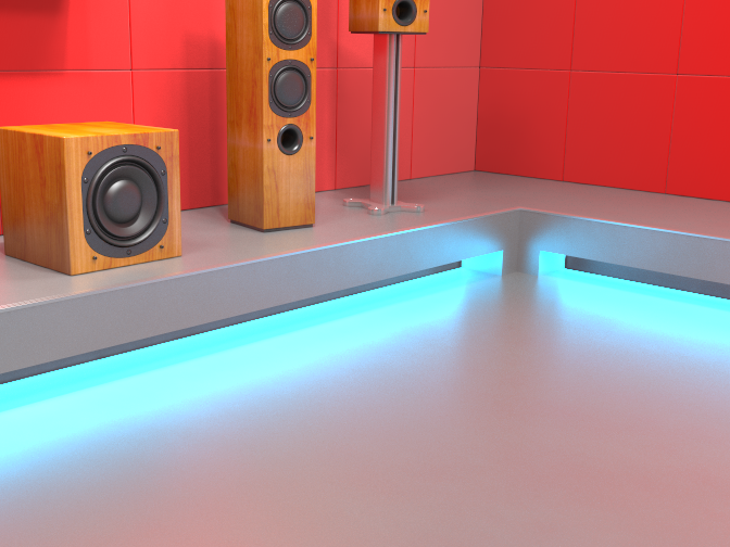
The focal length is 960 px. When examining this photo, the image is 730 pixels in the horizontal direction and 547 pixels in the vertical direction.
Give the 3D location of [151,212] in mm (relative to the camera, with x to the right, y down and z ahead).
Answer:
(-588, -169, 2649)

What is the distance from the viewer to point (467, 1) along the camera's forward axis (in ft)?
14.9

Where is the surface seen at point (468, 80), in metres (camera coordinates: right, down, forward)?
(0.50, -0.92, 4.64)

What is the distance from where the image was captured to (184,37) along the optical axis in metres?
3.37

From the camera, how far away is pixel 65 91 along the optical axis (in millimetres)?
3069

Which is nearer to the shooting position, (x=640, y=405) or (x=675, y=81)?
(x=640, y=405)

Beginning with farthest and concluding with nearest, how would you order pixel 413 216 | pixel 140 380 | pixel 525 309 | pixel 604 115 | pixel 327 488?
1. pixel 604 115
2. pixel 413 216
3. pixel 525 309
4. pixel 140 380
5. pixel 327 488

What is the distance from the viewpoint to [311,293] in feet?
9.60

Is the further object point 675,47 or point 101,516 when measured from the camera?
point 675,47

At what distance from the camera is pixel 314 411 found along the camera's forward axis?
89.9 inches

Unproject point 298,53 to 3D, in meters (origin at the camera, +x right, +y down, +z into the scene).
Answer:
(-0.21, -0.70, 3.07)

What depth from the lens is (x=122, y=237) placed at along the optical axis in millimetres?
2593

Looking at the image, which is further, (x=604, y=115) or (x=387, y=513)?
(x=604, y=115)

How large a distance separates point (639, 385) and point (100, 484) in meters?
1.40

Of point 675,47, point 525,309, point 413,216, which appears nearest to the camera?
point 525,309

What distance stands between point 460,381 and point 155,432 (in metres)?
0.81

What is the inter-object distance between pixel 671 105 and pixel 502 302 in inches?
54.2

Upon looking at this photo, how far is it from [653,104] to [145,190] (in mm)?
2411

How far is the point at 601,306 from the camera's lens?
3285 millimetres

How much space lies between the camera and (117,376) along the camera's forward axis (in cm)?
249

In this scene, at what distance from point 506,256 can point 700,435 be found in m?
1.58

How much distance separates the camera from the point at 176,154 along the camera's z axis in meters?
2.68

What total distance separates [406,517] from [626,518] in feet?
1.35
